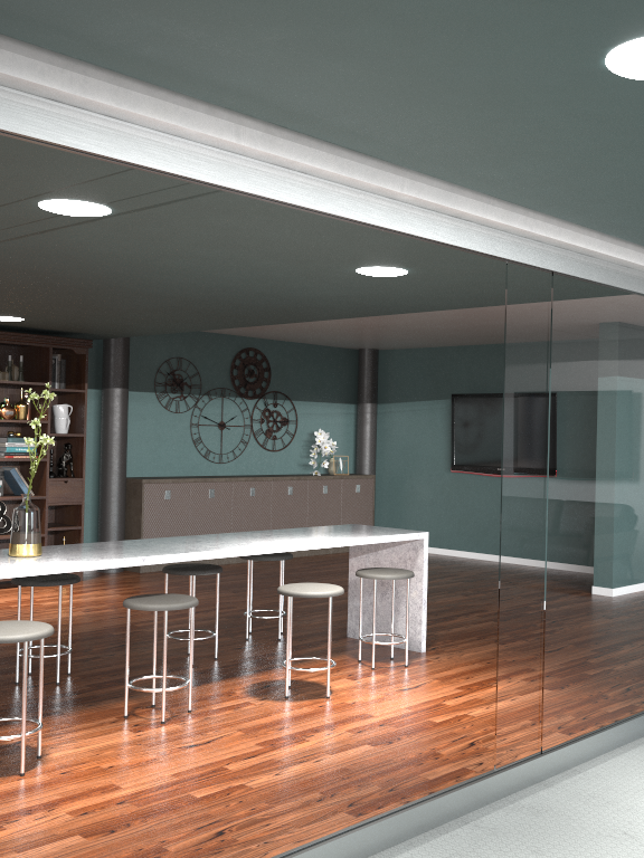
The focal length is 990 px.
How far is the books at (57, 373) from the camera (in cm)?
813.4
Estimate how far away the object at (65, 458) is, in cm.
819.6
